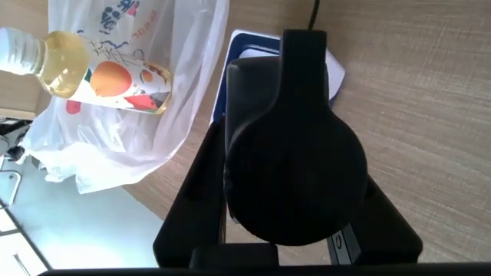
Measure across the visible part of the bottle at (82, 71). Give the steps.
Physical span ≈ 6.8 cm
Endpoints: (75, 100), (91, 40)
Span in pixels = √((91 − 75)² + (100 − 40)²) = 62 px
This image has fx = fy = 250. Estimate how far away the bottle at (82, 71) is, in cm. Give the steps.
Distance from the camera = focal length × physical span ÷ span in pixels = 250 × 6.8 ÷ 62 = 27.4 cm
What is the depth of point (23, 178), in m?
2.279
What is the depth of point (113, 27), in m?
0.327
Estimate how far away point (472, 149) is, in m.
0.187
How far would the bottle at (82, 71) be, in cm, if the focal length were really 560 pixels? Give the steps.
Distance from the camera = focal length × physical span ÷ span in pixels = 560 × 6.8 ÷ 62 = 61.4 cm
